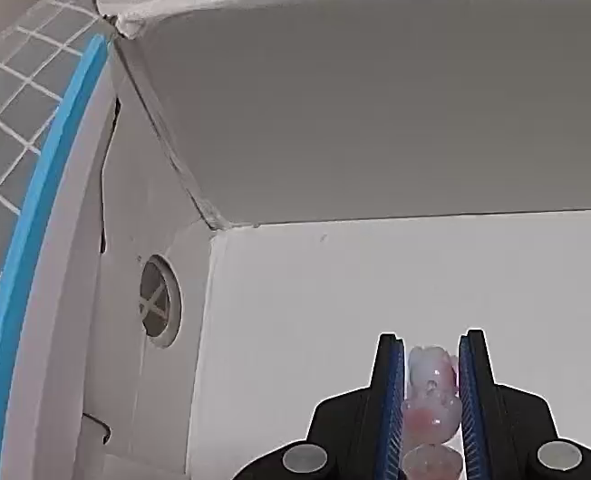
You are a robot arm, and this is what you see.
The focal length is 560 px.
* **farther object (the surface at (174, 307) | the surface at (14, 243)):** the surface at (174, 307)
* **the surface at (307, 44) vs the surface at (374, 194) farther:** the surface at (374, 194)
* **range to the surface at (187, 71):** 181 millimetres
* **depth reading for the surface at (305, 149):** 211 millimetres
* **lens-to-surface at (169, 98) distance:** 192 millimetres
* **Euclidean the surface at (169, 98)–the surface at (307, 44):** 55 millimetres
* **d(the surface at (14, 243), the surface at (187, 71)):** 85 millimetres
